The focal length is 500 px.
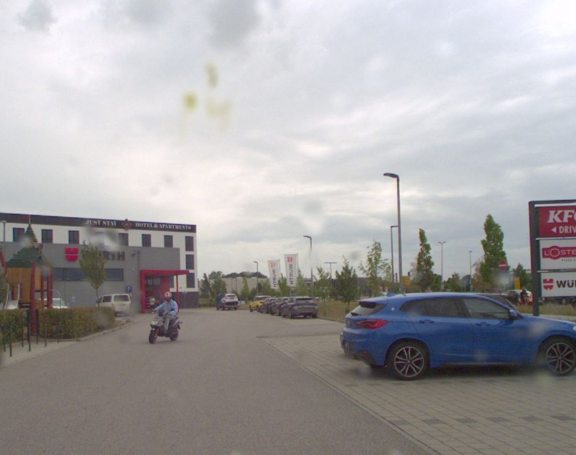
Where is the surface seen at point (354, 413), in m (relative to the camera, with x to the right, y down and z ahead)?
(0.81, 2.35, 6.36)

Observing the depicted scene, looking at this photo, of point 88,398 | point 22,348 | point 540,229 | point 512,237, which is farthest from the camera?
point 512,237

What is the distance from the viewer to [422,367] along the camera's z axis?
9.13 m

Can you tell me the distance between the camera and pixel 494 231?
39086 millimetres

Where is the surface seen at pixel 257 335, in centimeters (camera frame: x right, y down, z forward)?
(-125, 409, 1872)

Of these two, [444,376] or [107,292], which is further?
[107,292]

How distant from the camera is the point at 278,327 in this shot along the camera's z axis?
78.6 ft

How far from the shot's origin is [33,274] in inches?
814

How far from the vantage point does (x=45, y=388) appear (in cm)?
735

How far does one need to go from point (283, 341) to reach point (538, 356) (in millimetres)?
8479

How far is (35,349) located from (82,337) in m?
4.16

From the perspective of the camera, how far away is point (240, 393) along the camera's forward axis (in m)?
7.42

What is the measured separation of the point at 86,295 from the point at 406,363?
41411 mm

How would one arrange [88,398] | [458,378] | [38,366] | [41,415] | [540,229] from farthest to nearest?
1. [540,229]
2. [38,366]
3. [458,378]
4. [88,398]
5. [41,415]

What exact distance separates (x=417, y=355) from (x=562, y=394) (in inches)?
86.5

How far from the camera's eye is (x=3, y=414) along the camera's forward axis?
5598mm

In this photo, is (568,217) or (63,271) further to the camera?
(63,271)

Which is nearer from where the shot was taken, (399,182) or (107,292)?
(399,182)

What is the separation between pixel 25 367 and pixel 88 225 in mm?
70092

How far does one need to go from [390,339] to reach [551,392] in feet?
7.93

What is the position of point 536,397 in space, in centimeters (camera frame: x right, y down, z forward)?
(344, 242, 756)

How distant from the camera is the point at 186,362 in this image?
11.0m

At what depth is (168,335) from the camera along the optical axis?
652 inches
